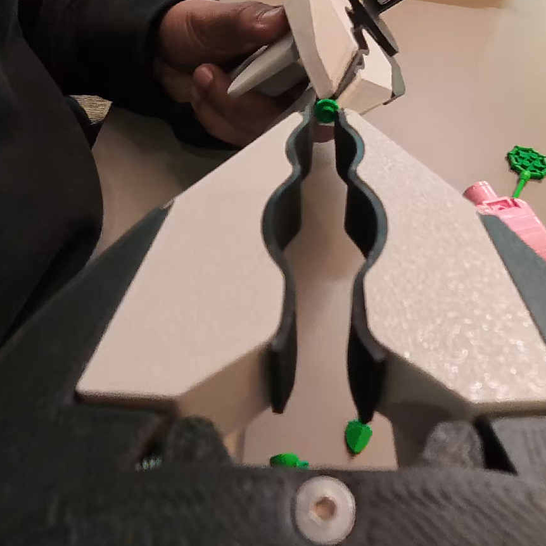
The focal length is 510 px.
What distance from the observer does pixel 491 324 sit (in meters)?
0.074

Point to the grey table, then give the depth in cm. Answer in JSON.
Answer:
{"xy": [541, 63], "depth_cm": 38.6}

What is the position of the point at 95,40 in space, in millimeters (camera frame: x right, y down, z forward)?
(-102, -136, 285)

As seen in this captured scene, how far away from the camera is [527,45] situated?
0.399 m

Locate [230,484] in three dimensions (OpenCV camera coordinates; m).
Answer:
(-0.004, 0.020, 0.059)

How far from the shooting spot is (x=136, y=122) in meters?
0.321

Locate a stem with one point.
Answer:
(519, 189)

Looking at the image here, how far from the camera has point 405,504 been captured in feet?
0.183

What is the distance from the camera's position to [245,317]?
78mm

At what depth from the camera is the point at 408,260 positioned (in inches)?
3.31

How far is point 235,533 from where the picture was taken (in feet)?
0.183

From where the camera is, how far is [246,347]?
7.4 cm
